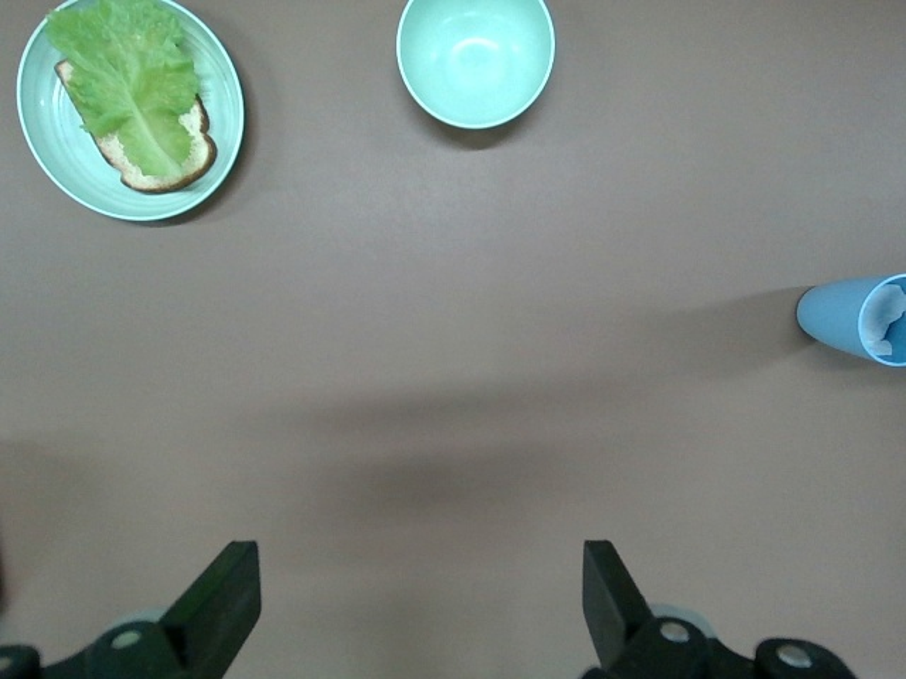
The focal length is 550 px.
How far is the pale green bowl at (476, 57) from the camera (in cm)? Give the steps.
Real size ≈ 13.5 cm
Edges: (398, 64), (552, 64)
Apparent size = 552 - 398 = 154 px
Distance from the camera = focal length × real size / apparent size = 550 × 13.5 / 154 = 48.2 cm
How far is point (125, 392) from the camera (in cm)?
55.3
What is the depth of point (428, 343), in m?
0.553
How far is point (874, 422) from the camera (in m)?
0.577
